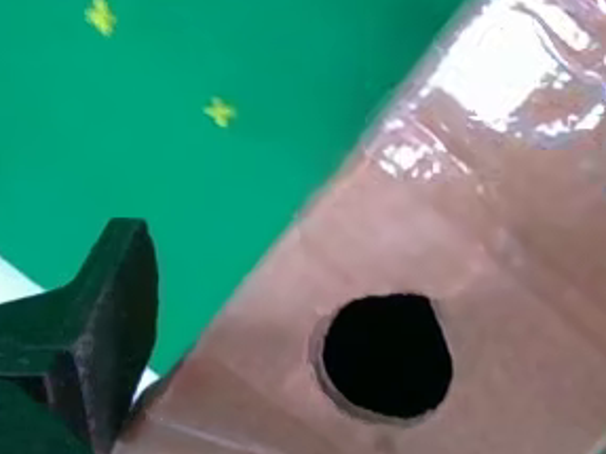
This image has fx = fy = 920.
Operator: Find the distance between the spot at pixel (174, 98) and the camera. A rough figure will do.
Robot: The spot at pixel (174, 98) sits about 35 cm away.
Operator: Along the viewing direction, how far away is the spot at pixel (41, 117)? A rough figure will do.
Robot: The camera is 37 cm from the spot at pixel (41, 117).
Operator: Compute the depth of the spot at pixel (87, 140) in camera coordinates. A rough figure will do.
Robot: Roughly 37 cm from the viewpoint.
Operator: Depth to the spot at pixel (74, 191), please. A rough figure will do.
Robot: Roughly 38 cm.
